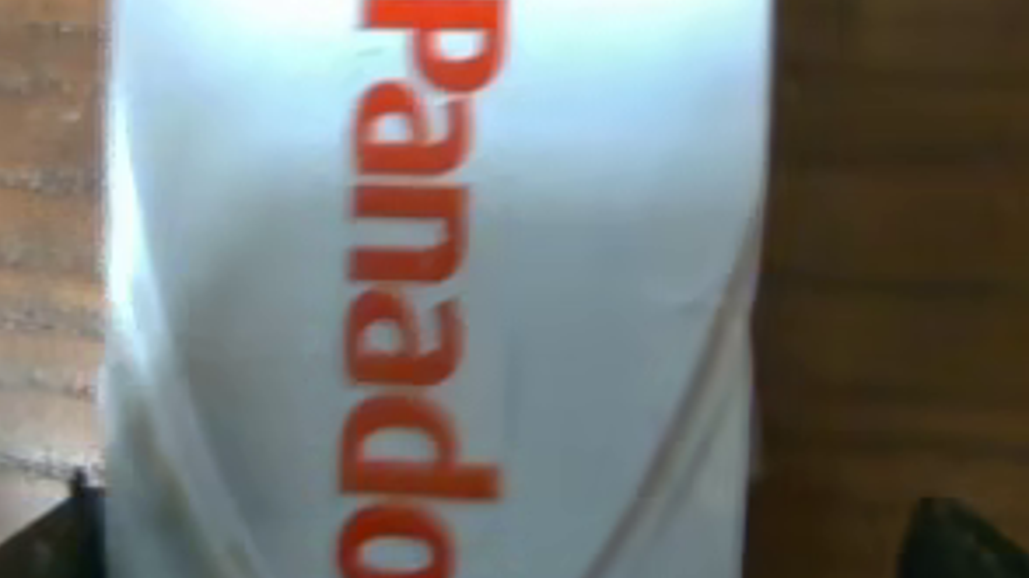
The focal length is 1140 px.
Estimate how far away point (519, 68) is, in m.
0.076
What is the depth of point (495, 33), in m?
0.076
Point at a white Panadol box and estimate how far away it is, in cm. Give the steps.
Pixel: (435, 117)
Edges: (109, 356), (746, 368)
Apparent size = sqrt((746 - 109)^2 + (368 - 356)^2) = 637 px
Real size ≈ 4.4 cm
Depth = focal length * real size / apparent size = 1140 * 4.4 / 637 = 7.9 cm
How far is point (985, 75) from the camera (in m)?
0.107
